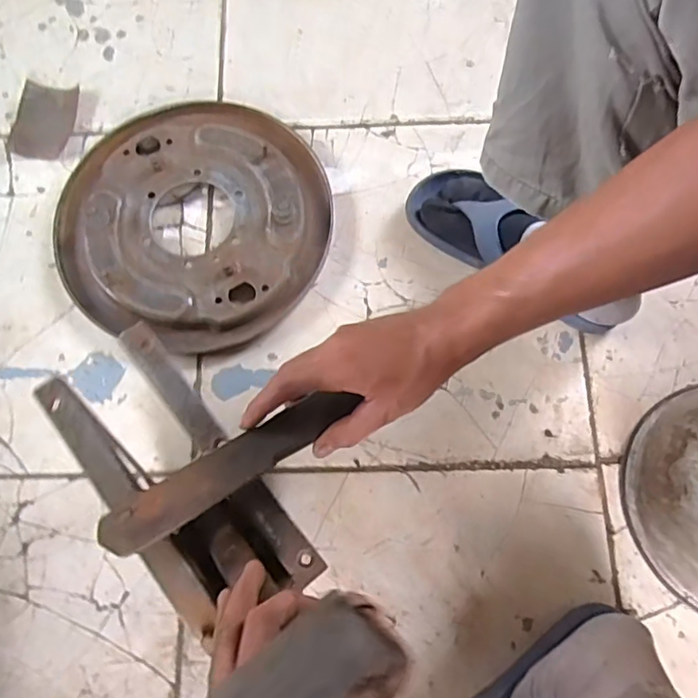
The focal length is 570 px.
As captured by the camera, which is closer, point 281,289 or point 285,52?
point 281,289

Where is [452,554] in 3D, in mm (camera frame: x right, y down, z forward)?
(98, 195, 538)

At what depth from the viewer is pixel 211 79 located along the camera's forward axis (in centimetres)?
69.1

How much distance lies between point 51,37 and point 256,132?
30.5cm

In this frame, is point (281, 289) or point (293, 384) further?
point (281, 289)

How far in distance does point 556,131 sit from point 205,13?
51.9 centimetres

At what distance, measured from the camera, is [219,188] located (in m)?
0.639

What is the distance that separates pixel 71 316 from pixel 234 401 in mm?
203

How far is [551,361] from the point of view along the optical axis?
0.589 meters

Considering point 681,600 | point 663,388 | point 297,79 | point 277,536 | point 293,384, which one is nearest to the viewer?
point 293,384

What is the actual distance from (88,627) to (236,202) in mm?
450

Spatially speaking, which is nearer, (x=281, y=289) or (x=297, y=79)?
(x=281, y=289)

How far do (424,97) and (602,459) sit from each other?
1.505 ft

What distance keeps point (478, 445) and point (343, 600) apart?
0.344 metres

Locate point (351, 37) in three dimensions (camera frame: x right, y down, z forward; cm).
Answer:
(0.3, -38.8, 70.6)

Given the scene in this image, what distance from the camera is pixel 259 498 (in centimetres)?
42.4

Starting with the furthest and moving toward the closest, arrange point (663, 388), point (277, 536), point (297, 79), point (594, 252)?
point (297, 79), point (663, 388), point (277, 536), point (594, 252)

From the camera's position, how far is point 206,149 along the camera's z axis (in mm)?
641

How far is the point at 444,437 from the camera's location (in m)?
0.571

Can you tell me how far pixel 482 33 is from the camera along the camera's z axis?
2.338 feet

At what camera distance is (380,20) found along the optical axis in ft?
2.353

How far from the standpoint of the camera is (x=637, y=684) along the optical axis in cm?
37.1

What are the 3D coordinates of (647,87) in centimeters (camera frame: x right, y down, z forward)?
(17.7, -15.5, 33.5)
